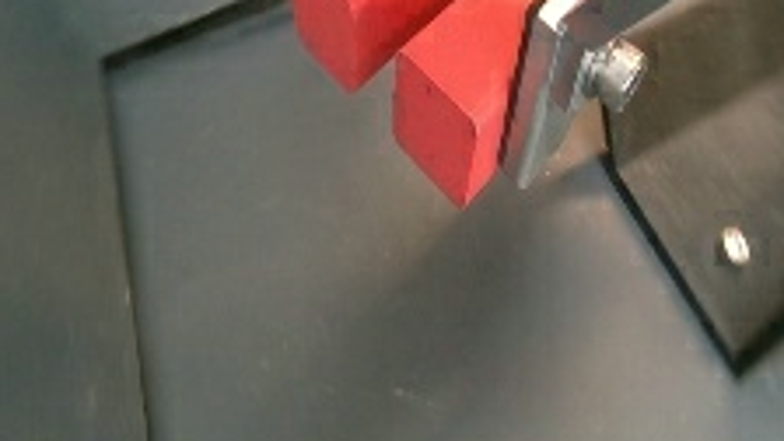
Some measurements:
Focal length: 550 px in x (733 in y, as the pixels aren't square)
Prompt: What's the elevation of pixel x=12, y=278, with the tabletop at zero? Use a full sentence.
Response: Measured up from the tabletop, pixel x=12, y=278 is at 1.6 inches.

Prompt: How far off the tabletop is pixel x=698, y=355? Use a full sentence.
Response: Relative to the tabletop, the height of pixel x=698, y=355 is 0.0 inches.

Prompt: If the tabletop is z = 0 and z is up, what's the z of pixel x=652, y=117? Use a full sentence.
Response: Pixel x=652, y=117 is 0.6 inches above the tabletop.

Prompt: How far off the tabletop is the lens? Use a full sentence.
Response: The lens's height over the tabletop is 8.1 inches.

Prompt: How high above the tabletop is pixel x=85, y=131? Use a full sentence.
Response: Pixel x=85, y=131 is 0.7 inches above the tabletop.

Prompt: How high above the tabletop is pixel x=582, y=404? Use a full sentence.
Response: Pixel x=582, y=404 is 0.0 inches above the tabletop.

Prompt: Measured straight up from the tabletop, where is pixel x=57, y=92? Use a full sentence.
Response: Relative to the tabletop, the height of pixel x=57, y=92 is 1.0 inches.

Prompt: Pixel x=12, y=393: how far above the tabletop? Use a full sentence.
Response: Relative to the tabletop, the height of pixel x=12, y=393 is 1.6 inches.

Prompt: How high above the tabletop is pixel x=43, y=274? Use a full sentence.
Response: Relative to the tabletop, the height of pixel x=43, y=274 is 1.3 inches.

